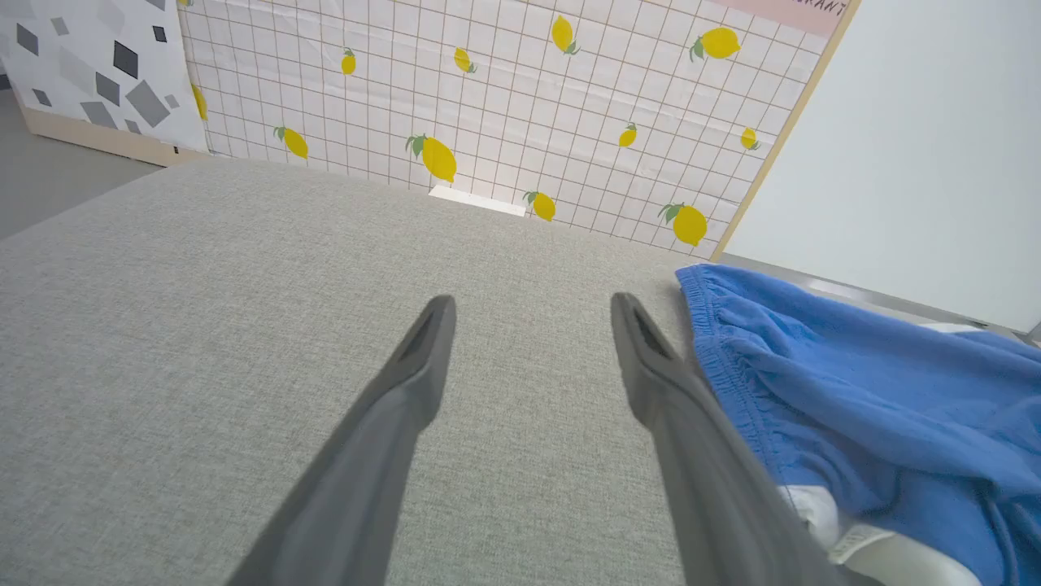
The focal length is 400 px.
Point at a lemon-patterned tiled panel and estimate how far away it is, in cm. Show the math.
Position in the image: (505, 106)
Edge pixels: (206, 128), (790, 128)
Apparent span = 790 - 206 = 584 px
Real span ≈ 126.8 cm
Distance = focal length × real span / apparent span = 400 × 126.8 / 584 = 86.8 cm
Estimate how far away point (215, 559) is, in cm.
13.4
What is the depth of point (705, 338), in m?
0.26
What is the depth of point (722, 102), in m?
0.75
